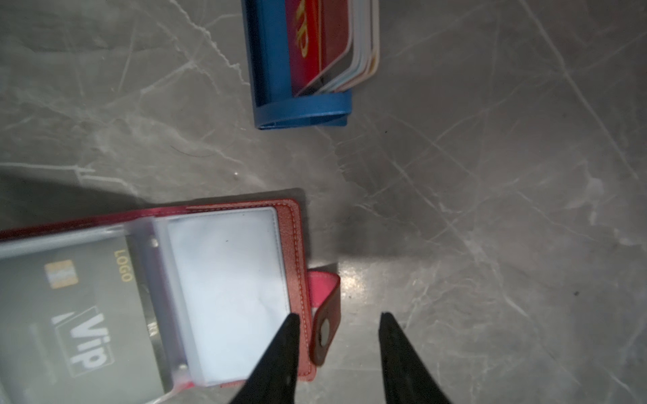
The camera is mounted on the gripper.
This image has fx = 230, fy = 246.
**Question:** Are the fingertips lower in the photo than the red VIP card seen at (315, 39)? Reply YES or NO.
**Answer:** YES.

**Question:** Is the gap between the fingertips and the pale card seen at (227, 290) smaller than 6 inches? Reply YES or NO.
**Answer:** YES

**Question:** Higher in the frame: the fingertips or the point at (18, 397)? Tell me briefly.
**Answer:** In the frame, the fingertips appear higher than the point at (18, 397).

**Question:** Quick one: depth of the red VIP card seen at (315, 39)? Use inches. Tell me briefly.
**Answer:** About 2.7 inches.

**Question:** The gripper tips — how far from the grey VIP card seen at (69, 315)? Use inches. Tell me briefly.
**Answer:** About 4.5 inches straight-line.

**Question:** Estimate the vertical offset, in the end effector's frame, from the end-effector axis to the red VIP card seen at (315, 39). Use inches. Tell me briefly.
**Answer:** Approximately 3.8 inches up.

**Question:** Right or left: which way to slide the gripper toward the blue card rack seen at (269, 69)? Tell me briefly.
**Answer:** From what I can see, left.

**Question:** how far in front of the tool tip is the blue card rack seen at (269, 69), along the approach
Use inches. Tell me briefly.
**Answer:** Close to 1.8 inches.

